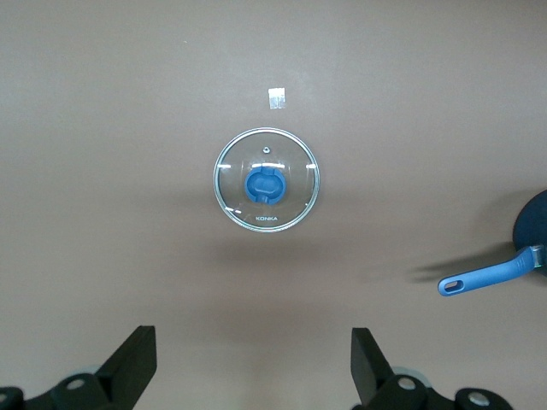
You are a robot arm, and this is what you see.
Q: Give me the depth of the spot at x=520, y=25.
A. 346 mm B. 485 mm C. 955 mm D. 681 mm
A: B
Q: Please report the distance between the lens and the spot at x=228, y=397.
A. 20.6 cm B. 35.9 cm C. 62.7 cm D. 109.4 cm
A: C
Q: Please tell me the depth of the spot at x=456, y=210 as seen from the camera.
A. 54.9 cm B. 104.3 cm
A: A
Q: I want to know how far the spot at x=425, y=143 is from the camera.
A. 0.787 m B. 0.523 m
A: B
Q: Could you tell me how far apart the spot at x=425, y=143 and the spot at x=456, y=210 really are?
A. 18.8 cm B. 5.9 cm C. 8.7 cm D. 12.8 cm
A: D
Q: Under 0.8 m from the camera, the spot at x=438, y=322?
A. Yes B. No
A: A
